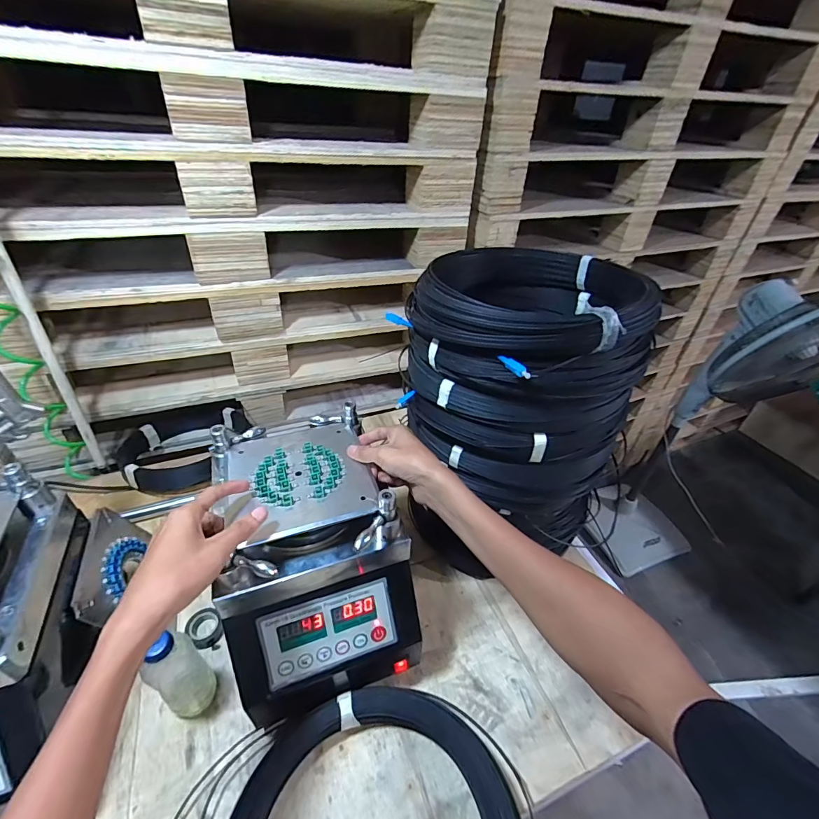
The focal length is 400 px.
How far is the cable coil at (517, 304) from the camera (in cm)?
51.9
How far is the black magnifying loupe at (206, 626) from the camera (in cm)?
60.4
